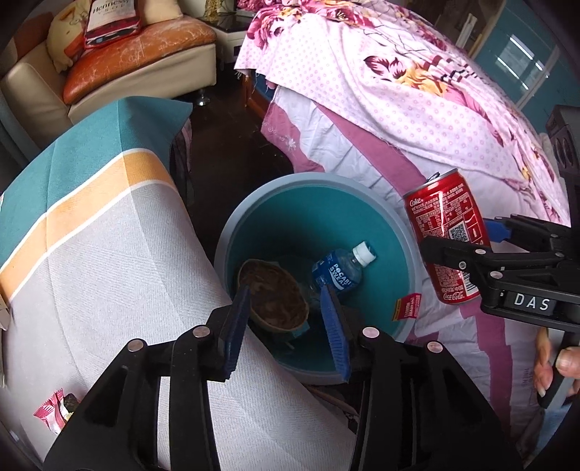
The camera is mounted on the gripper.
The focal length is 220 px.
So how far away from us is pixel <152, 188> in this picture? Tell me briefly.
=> Its depth is about 16.4 centimetres.
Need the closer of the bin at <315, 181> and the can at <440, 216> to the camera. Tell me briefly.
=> The can, it seems.
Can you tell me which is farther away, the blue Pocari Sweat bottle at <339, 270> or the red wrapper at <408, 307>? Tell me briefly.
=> That would be the blue Pocari Sweat bottle.
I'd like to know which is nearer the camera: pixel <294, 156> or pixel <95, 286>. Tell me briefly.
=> pixel <95, 286>
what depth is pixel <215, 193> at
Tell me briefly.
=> Roughly 79.2 centimetres from the viewpoint.
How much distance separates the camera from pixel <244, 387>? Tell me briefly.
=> I'd say 11.9 centimetres.
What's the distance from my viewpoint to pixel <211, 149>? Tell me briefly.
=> The depth is 86.2 centimetres.
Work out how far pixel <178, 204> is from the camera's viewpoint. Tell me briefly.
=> Pixel <178, 204> sits about 17.7 centimetres away.
